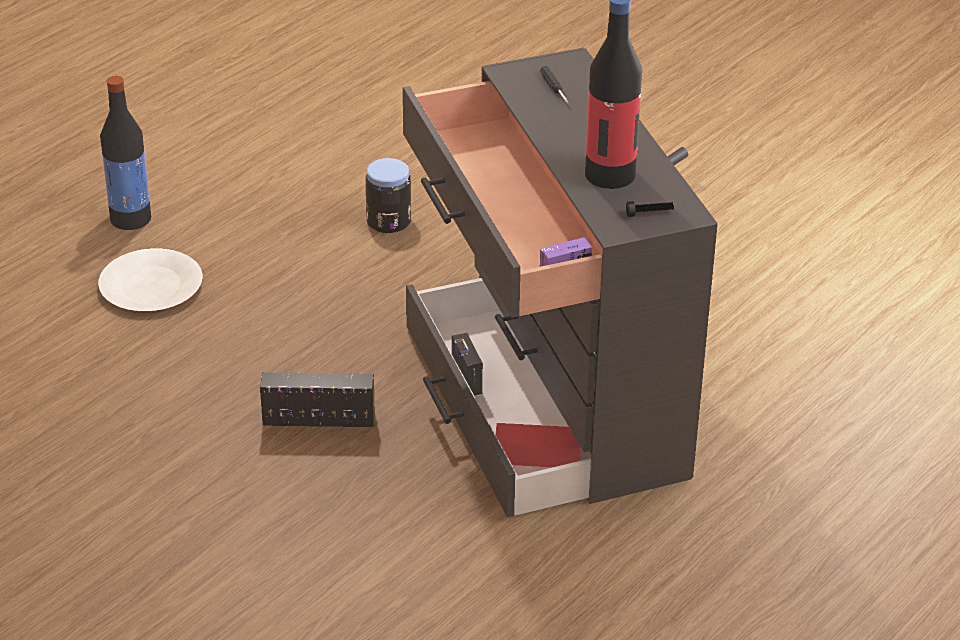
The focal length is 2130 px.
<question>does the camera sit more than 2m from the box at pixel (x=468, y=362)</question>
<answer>Yes</answer>
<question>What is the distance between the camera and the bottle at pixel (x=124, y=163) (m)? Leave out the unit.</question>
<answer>3.85</answer>
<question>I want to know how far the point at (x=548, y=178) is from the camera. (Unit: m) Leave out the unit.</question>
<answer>3.37</answer>
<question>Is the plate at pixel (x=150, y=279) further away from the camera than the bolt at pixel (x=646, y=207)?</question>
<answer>Yes</answer>
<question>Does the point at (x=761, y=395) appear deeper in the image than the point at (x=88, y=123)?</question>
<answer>No</answer>
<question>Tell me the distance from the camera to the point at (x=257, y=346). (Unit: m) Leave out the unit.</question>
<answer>3.68</answer>
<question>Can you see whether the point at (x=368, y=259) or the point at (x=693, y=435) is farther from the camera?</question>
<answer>point at (x=368, y=259)</answer>
